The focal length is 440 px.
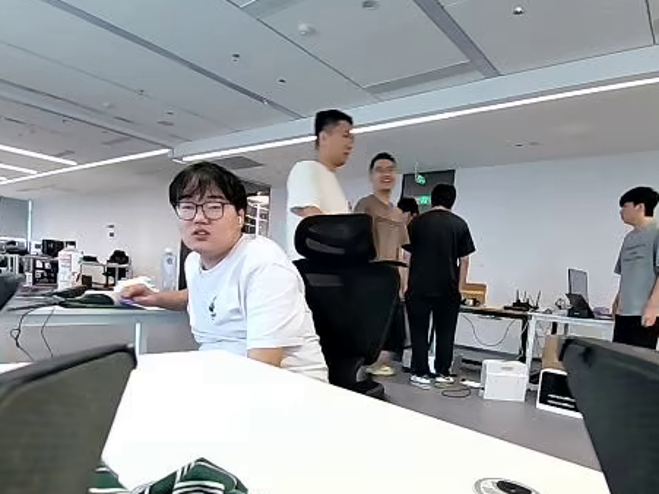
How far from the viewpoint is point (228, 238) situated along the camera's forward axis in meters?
1.161

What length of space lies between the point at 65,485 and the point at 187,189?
112.4 centimetres

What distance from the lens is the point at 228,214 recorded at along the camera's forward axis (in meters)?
1.153

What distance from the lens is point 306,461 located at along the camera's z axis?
0.392m

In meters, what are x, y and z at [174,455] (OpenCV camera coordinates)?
(-0.140, 0.189, 0.395)

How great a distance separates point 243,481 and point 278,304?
2.424 ft

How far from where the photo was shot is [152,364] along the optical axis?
0.725 meters

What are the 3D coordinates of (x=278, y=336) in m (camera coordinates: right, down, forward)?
(-0.123, 0.218, 1.061)

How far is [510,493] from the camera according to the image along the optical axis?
34.8cm

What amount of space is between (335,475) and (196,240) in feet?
2.866

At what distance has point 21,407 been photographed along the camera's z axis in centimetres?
6.3

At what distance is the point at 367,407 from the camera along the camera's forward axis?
1.815 ft

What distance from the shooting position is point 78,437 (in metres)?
0.074

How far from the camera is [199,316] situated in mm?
1178

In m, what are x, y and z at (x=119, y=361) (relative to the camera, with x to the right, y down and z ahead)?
(-0.041, 0.023, 0.088)

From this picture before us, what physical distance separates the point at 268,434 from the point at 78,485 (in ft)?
1.348
